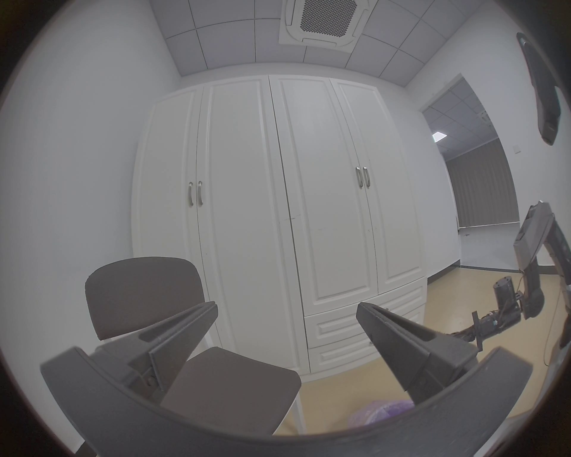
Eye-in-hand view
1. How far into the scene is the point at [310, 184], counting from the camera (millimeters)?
674 millimeters.
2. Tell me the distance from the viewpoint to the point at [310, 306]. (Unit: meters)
0.640 meters.
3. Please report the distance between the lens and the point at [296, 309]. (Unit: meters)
0.633 meters.
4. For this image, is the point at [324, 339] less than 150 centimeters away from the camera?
Yes.
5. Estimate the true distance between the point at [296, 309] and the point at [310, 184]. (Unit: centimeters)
56.2 centimeters.
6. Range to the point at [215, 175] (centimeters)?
63.1 centimeters.
